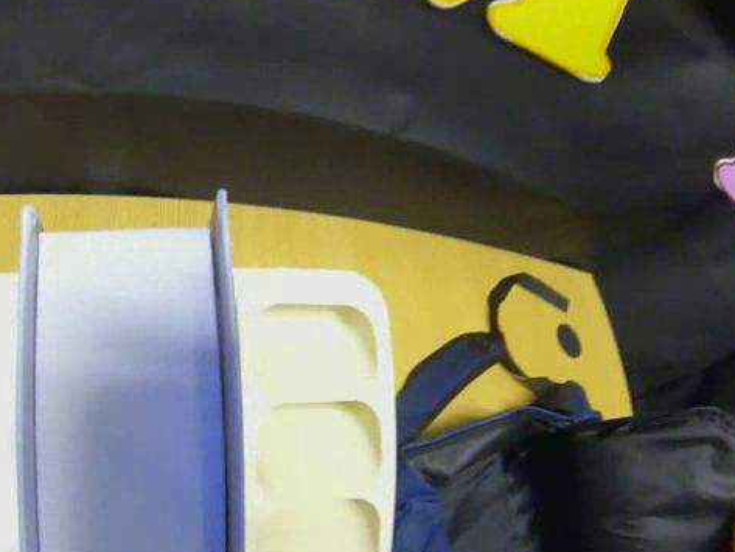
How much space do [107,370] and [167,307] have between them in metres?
0.019

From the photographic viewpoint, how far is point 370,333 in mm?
319

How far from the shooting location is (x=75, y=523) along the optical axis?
0.067 meters

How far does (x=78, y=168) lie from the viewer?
44.6 centimetres

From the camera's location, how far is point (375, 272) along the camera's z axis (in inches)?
23.63

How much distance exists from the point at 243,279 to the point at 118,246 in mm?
194

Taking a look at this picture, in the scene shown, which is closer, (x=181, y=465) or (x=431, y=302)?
(x=181, y=465)

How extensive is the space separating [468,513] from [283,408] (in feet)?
0.928

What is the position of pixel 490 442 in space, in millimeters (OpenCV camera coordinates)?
(132, 167, 457)

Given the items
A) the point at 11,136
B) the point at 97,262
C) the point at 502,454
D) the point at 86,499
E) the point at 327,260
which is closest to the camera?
the point at 86,499

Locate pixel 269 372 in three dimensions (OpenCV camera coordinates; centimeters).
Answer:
(-5.6, 6.3, 27.7)

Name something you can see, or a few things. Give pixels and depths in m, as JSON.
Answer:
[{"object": "bookshelf", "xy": [134, 431], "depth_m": 0.080}]

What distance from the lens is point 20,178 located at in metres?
0.428

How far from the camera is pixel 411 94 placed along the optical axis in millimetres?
449

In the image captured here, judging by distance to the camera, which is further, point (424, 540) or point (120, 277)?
point (424, 540)

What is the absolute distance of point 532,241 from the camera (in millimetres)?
722

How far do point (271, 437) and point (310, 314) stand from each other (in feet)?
0.294

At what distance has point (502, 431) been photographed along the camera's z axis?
46.6cm
